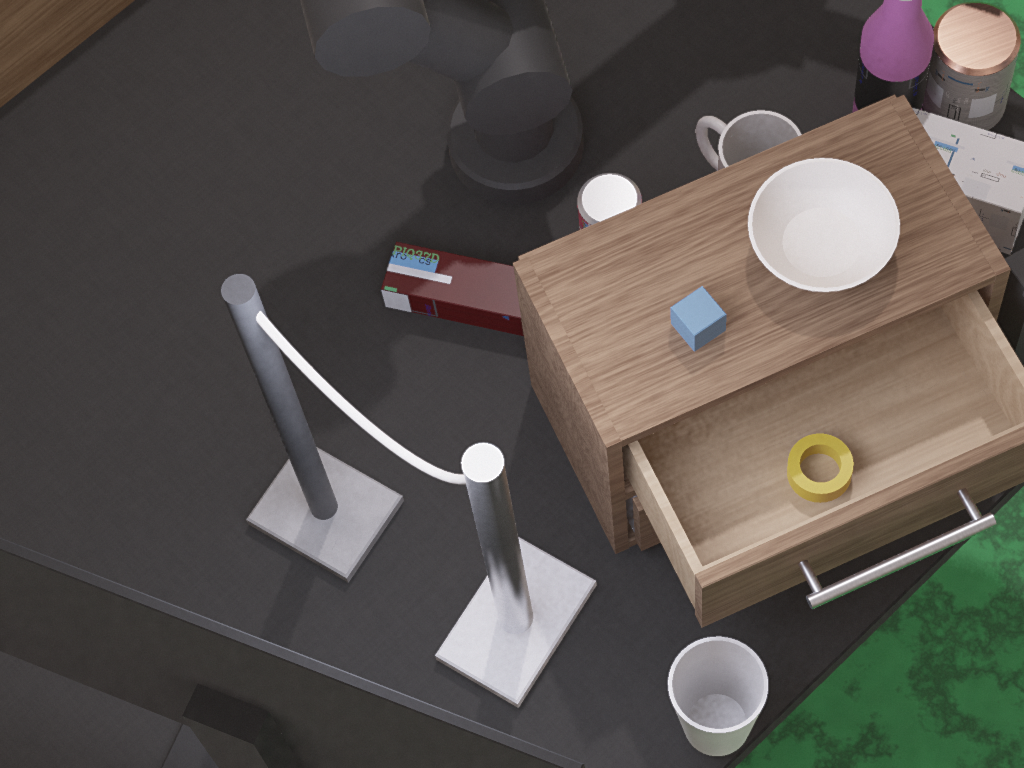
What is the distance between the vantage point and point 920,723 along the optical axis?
2519mm

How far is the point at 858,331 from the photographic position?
1.762m

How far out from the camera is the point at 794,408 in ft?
6.083

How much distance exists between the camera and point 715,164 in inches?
80.93

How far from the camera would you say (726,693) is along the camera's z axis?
74.07 inches

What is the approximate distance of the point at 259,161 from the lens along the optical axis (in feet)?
6.966

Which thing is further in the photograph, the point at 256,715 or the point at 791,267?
the point at 791,267

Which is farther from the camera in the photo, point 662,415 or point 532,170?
point 532,170

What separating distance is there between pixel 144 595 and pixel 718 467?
52.9 cm

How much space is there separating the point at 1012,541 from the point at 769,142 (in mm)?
765

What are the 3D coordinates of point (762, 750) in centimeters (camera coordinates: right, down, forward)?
(26.9, 39.3, 251.9)

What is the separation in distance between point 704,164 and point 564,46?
7.01 inches

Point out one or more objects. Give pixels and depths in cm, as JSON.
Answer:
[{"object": "cup", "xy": [717, 693], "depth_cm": 188.5}]

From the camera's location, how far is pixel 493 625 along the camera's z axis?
6.273 ft

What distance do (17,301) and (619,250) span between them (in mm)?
591

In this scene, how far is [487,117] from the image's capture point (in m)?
1.955

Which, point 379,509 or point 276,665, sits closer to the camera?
point 276,665

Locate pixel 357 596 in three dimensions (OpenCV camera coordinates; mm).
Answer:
(-128, 176, 1946)
